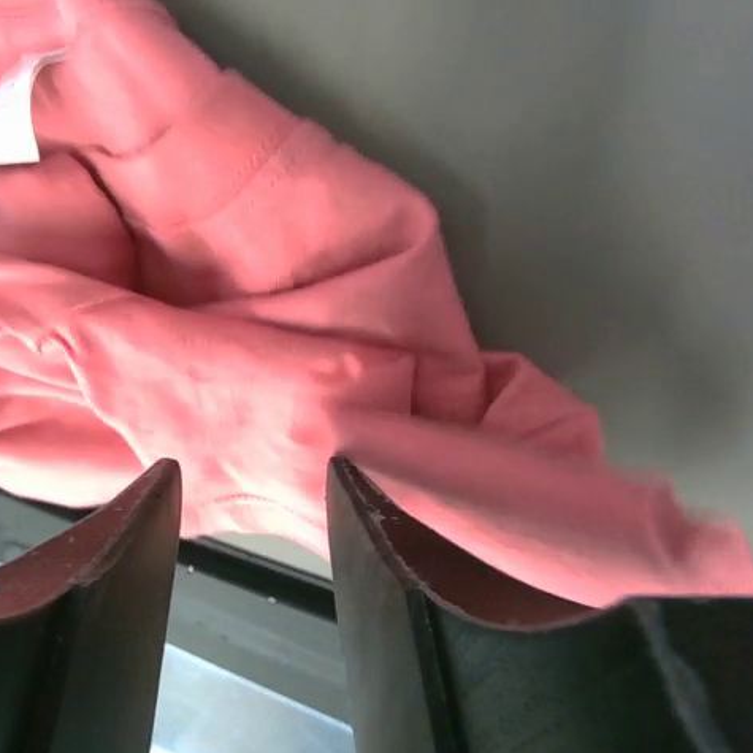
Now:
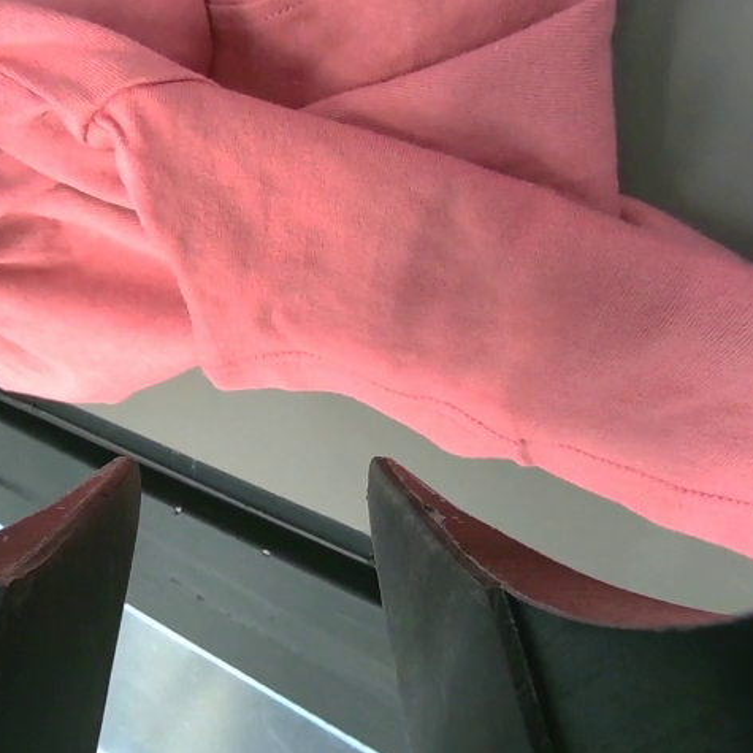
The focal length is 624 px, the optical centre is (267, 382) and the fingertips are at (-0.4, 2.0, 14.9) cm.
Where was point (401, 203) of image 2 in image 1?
[306, 378]
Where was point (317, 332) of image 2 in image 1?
[259, 469]
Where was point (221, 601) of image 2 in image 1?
[242, 638]
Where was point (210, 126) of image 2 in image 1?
[140, 338]
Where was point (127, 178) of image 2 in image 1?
[80, 382]
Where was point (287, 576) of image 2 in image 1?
[294, 618]
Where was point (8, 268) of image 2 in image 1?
out of view
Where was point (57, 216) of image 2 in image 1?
[31, 392]
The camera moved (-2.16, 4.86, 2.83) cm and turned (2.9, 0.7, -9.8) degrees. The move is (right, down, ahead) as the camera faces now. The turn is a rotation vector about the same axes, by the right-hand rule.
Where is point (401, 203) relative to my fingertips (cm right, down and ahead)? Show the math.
In image 1: (306, 378)
Lens distortion: small
Corrected for the turn = (306, 378) rotated by (-2.9, -0.7, 9.8) degrees = (296, 415)
Shift in y = 415 - 203 = 212 px
Pixels from centre = 415 - 382 = 33 px
Depth = (focal length · move down - pixels from centre · move ahead) / shift = (624 · 4.86 - 33 · 2.83) / 212 = (3032.64 - 93.39) / 212 = 2939.25 / 212 = 13.9 cm
Right of the camera = (x - centre x) · depth / focal length = (401 - 267) · 13.9 / 624 = 3.0 cm
Down from the camera = (y - centre y) · depth / focal length = (203 - 382) · 13.9 / 624 = -4.0 cm
From the fingertips = (right, down, depth) - fingertips = (3.0, -4.0, 13.9) - (-0.4, 2.0, 14.9) = (3.4, -6.0, -1.0) cm
Would the fingertips close on that exact spot? no
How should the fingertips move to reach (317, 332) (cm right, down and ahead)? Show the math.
In image 1: (259, 469)
Lens distortion: small
Corrected for the turn = (259, 469) rotated by (-2.9, -0.7, 9.8) degrees = (234, 498)
Shift in y = 498 - 332 = 166 px
Pixels from centre = 498 - 382 = 116 px
Depth = (focal length · move down - pixels from centre · move ahead) / shift = (624 · 4.86 - 116 · 2.83) / 166 = (3032.64 - 328.28) / 166 = 2704.36 / 166 = 16.3 cm
Right of the camera = (x - centre x) · depth / focal length = (317 - 267) · 16.3 / 624 = 1.3 cm
Down from the camera = (y - centre y) · depth / focal length = (332 - 382) · 16.3 / 624 = -1.3 cm
From the fingertips = (right, down, depth) - fingertips = (1.3, -1.3, 16.3) - (-0.4, 2.0, 14.9) = (1.7, -3.3, 1.4) cm
Would the fingertips close on that exact spot? no
